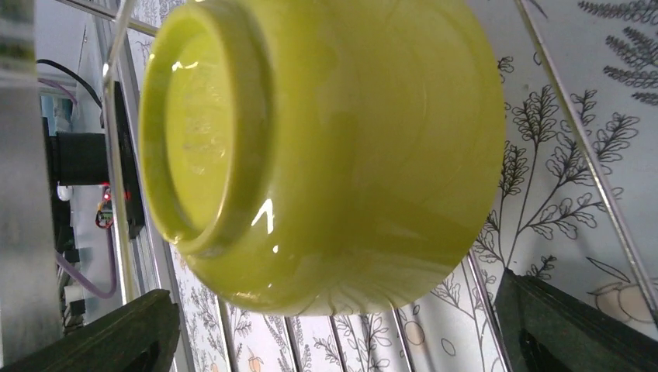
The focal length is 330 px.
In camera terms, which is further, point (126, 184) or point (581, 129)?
point (126, 184)

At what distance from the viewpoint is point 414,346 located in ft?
0.42

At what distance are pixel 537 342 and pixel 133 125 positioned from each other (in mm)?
431

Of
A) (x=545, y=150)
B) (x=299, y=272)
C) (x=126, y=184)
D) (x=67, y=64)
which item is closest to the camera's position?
(x=299, y=272)

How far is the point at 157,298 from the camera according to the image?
0.276 feet

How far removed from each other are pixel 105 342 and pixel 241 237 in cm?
3.3

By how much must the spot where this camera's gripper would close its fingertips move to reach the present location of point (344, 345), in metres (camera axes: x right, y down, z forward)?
(0.004, 0.040, 0.061)

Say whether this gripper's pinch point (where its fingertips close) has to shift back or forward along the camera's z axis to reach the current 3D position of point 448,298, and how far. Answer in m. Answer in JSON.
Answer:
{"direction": "forward", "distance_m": 0.022}

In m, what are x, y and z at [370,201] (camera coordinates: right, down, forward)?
(0.008, 0.002, 0.066)

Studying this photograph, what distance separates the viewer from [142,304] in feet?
0.26

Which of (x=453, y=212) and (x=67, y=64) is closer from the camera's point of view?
(x=453, y=212)

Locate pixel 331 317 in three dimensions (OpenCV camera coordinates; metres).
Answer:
(0.001, 0.062, 0.161)

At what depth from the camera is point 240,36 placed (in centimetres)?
6.5

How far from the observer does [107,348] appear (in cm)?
6.6

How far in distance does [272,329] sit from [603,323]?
0.565 feet

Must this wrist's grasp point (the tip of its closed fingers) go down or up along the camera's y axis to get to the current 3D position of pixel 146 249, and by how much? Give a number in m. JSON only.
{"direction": "down", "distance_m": 0.035}

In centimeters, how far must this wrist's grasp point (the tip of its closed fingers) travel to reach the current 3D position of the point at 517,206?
6.1

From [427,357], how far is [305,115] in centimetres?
10.7

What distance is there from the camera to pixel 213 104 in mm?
75

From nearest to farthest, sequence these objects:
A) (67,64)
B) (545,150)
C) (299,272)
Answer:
1. (299,272)
2. (545,150)
3. (67,64)

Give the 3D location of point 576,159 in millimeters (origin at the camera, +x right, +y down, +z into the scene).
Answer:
(66, -8, 88)

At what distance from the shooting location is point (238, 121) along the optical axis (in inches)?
2.42

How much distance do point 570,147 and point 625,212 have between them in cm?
2.0

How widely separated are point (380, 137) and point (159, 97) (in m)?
0.07

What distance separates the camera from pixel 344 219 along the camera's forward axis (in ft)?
0.21

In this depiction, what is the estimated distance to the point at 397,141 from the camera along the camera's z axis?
66 mm

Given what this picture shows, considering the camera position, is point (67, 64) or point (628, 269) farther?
point (67, 64)
